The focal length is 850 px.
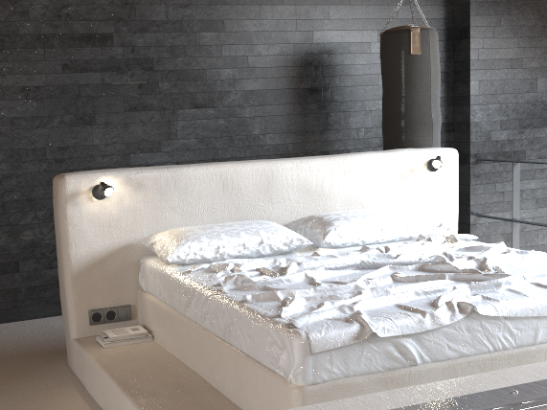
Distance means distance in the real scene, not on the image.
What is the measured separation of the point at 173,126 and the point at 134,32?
0.74 m

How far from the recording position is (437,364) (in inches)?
128

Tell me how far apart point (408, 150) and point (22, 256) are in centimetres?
274

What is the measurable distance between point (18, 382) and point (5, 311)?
4.74 ft

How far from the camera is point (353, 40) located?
274 inches

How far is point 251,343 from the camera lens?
11.0 feet

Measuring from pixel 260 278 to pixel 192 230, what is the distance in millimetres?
812

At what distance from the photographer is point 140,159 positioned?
622 cm

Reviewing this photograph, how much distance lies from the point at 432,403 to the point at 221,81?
14.5 ft

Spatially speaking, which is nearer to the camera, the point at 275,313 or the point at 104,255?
the point at 275,313

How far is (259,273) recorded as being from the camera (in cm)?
410

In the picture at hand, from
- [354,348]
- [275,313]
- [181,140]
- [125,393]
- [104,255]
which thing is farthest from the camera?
[181,140]

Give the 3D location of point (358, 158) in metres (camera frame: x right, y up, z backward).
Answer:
(0.52, 0.28, -5.32)

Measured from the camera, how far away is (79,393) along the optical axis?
14.2 feet

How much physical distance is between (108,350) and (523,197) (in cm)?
451

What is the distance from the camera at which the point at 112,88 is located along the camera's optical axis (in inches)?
239

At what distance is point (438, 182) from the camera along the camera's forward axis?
219 inches

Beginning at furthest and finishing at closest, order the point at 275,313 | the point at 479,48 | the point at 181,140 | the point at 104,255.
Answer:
the point at 479,48
the point at 181,140
the point at 104,255
the point at 275,313

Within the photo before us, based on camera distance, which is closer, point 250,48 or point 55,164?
point 55,164

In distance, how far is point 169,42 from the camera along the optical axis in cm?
625

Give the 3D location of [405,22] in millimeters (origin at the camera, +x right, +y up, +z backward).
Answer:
(1077, 1494, -7165)

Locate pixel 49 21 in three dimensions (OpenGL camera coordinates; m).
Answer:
(-1.55, 1.27, -5.84)

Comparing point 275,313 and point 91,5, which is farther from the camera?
point 91,5
